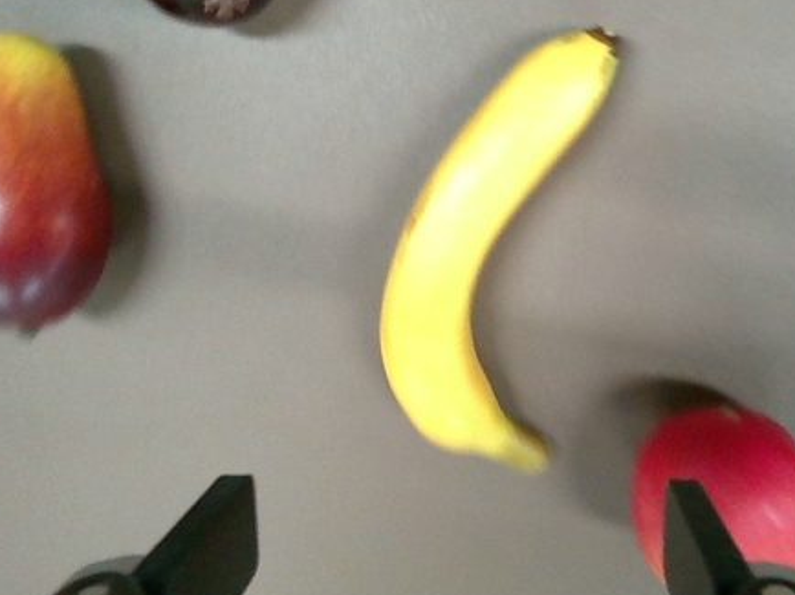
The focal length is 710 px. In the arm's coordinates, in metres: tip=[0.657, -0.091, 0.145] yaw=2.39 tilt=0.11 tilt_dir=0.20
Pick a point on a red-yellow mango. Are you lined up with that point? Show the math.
Red-yellow mango: at (10, 180)
Where the gripper would land: (504, 324)
Gap right in the image ≈ -0.184 m
Gap up in the image ≈ 0.072 m
Image right, in the arm's axes = (cos(yaw), sin(yaw)) = (cos(2.39), sin(2.39)) = (-0.731, 0.683)
Image up, in the arm's axes = (-sin(yaw), cos(yaw)) = (-0.683, -0.731)
Move = gap right × image right + gap up × image up = -0.184 × (-0.731, 0.683) + 0.072 × (-0.683, -0.731) = (0.085, -0.178) m
Goal = tip + move = (0.657, -0.091) + (0.085, -0.178) = (0.742, -0.269) m
Distance to move = √(0.085² + (-0.178)²) = 0.197 m
Lined up (within 0.02 m)? 0.197 ≥ 0.02, so no
